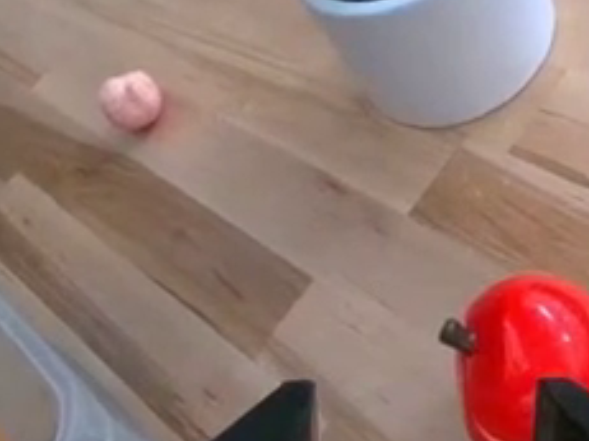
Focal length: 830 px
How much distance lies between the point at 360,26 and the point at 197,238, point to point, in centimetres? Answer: Going straight from the point at 360,26 to the point at 197,238 covers 14.0 centimetres.
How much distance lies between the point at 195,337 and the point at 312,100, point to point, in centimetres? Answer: Going straight from the point at 195,337 to the point at 312,100 covers 13.1 centimetres.
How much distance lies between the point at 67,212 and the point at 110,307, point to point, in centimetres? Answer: Going straight from the point at 67,212 to the point at 110,307 covers 8.0 centimetres.
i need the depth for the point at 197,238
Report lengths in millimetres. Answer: The camera sees the point at 197,238 at a depth of 408 millimetres.
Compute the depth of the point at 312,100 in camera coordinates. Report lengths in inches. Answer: The point at 312,100 lies at roughly 16.4 inches from the camera.
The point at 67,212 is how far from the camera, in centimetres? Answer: The point at 67,212 has a depth from the camera of 46.8 centimetres.
